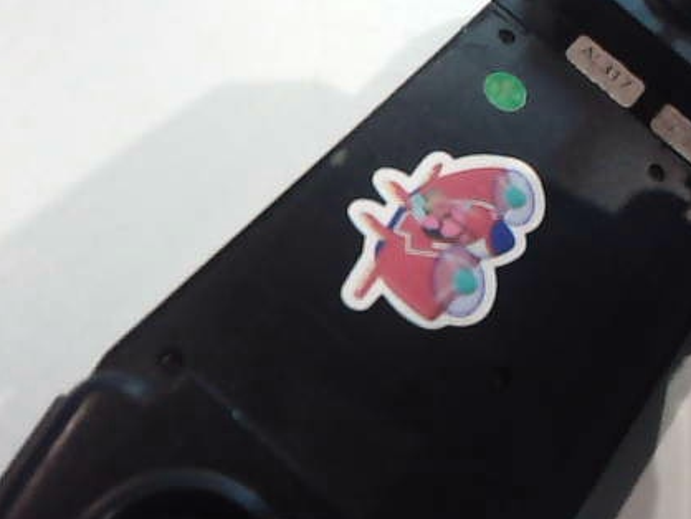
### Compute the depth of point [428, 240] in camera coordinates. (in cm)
14.6 centimeters

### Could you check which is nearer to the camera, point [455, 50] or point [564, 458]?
point [564, 458]

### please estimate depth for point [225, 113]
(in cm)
17.5 centimeters

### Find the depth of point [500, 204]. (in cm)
15.3 centimeters

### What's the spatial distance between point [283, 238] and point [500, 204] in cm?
4.6 centimeters

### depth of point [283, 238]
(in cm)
13.9 centimeters

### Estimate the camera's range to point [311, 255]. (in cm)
13.9 centimeters

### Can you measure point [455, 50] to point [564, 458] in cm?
9.0 centimeters

